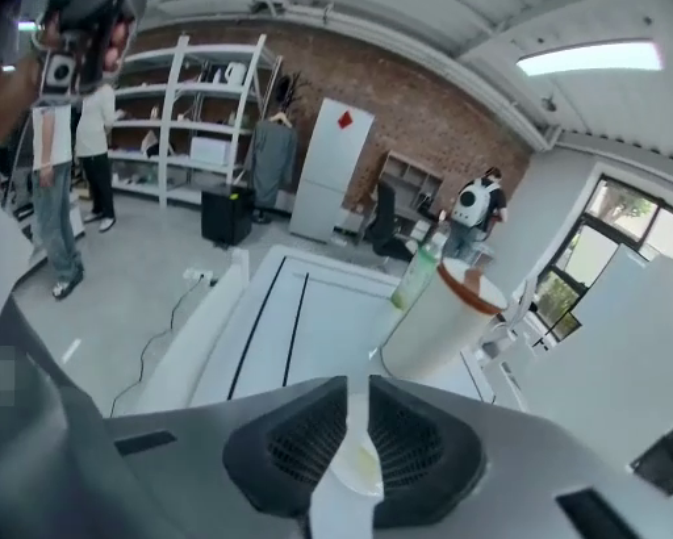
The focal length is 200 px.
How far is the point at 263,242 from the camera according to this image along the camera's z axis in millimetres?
2195

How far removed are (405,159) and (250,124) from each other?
2084mm

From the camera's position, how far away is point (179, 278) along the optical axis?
4.871 feet

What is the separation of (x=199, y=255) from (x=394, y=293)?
1.949m

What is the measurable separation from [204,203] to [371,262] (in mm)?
2028

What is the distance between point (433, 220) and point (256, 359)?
9.204ft

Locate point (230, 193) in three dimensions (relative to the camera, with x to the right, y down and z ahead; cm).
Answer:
(-101.2, -72.1, 174.5)

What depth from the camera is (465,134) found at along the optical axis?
85.32 inches

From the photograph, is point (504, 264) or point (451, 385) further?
point (504, 264)

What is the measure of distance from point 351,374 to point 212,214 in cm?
204.3

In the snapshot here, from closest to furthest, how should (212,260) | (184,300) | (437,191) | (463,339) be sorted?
(463,339) → (184,300) → (212,260) → (437,191)

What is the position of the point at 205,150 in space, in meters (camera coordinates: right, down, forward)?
(-1.497, -1.348, 1.887)

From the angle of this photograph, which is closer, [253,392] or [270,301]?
[253,392]

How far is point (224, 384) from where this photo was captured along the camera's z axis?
261mm

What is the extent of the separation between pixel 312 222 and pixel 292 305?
211.1 centimetres

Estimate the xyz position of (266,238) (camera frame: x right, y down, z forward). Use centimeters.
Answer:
(-82.4, -36.3, 227.4)

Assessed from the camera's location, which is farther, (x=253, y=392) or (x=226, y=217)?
(x=226, y=217)

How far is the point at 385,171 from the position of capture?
2.550 m

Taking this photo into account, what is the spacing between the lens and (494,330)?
1.039 metres

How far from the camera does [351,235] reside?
309.3 centimetres

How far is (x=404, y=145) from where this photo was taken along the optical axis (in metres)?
2.386

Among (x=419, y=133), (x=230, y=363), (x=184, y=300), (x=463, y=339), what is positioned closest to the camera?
(x=463, y=339)

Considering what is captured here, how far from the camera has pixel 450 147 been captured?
2.312 meters
